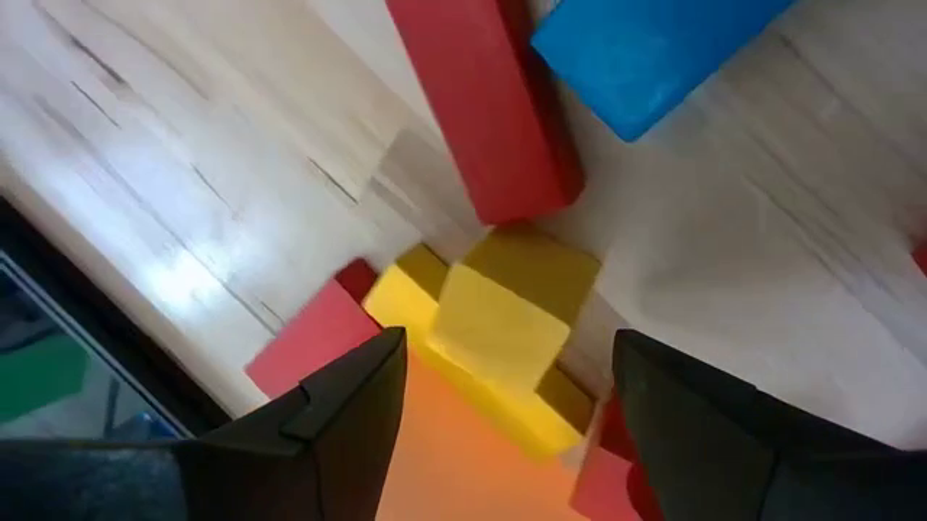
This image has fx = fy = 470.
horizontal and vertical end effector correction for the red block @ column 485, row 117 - left by 6 mm and up by 51 mm
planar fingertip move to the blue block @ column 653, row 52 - right by 23 mm and up by 63 mm
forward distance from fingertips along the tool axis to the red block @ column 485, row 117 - 11 mm
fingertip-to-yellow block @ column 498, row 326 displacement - left by 3 mm, up by 5 mm and forward by 1 mm
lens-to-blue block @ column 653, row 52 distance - 83 mm
